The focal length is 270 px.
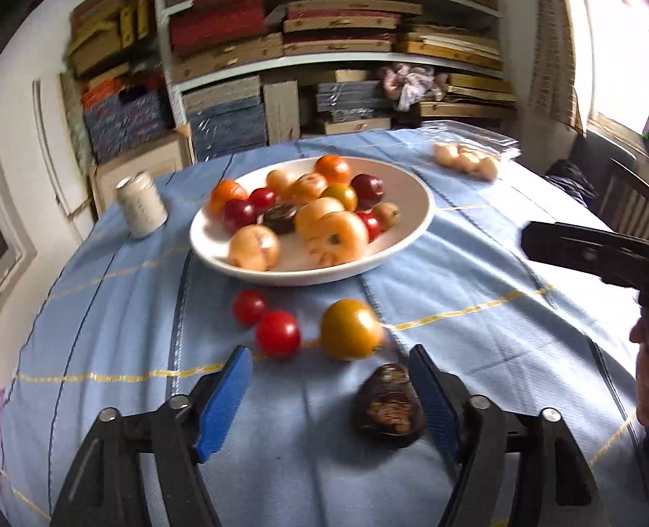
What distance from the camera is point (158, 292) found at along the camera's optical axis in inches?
9.33

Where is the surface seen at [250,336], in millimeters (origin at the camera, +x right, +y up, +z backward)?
(-55, -54, -188)

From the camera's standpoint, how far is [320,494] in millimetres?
101

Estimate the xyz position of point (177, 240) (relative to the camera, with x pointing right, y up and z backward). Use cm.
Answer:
(-19.3, 3.2, -31.1)

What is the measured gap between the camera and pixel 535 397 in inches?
4.68

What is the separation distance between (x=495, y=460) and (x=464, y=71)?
1775mm

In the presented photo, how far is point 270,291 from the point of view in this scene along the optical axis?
222 millimetres

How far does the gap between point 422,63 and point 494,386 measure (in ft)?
5.154

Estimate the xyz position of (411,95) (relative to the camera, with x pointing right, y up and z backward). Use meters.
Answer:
(0.427, 0.850, -1.097)

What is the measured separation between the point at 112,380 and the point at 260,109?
1345 mm

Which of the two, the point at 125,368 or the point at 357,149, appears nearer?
the point at 125,368

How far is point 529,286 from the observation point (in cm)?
19.2

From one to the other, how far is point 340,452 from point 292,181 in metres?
0.286

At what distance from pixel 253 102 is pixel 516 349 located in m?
1.405

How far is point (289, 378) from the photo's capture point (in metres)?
0.160

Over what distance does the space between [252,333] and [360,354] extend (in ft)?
0.280

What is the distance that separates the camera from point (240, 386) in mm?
98

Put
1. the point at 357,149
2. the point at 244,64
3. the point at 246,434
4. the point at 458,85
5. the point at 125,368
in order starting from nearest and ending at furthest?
the point at 246,434 → the point at 125,368 → the point at 357,149 → the point at 244,64 → the point at 458,85

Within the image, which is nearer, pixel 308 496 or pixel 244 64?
pixel 308 496

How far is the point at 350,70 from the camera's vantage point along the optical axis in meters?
1.141

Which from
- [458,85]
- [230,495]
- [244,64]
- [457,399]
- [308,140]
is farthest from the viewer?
[458,85]

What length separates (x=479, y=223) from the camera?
0.281m

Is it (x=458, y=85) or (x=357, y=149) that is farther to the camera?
(x=458, y=85)
